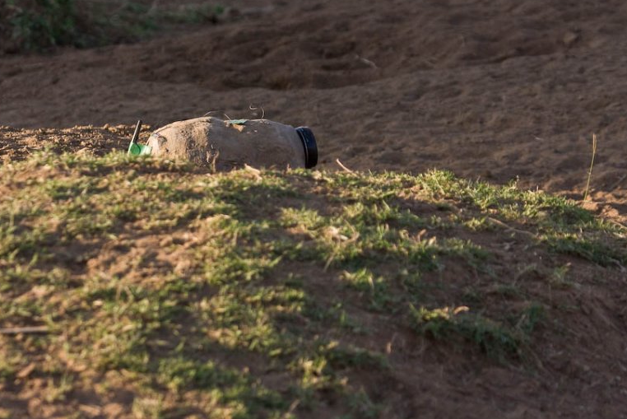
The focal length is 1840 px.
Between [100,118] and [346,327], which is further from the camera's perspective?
[100,118]

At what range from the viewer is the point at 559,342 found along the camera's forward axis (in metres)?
6.87

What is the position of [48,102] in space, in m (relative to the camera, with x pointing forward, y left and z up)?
(15.63, 2.26, 0.91)

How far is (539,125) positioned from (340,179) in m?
5.45

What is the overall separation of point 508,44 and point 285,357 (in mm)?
12363

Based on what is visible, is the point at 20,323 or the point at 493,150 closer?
the point at 20,323

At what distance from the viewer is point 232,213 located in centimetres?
724

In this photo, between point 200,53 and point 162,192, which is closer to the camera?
point 162,192

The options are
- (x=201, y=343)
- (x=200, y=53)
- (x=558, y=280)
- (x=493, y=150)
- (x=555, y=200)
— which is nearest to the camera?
(x=201, y=343)

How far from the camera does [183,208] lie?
7224mm

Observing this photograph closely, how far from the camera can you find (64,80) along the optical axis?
17.0m

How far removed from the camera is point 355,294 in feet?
21.7

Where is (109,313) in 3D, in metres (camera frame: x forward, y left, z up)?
(5.93, 0.66, -0.33)

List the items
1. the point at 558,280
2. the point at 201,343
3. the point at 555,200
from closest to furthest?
the point at 201,343 < the point at 558,280 < the point at 555,200

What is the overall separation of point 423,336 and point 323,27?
43.5ft

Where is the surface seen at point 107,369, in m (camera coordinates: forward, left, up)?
(5.50, 0.62, -0.48)

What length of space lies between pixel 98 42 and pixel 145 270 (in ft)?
45.2

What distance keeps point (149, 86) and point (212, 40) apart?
239 centimetres

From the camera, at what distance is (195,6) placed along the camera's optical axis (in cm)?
2272

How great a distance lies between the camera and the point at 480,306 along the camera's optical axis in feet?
22.6

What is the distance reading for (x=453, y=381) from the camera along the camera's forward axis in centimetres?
621

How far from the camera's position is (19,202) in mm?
7361

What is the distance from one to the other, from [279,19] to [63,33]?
2.60 m
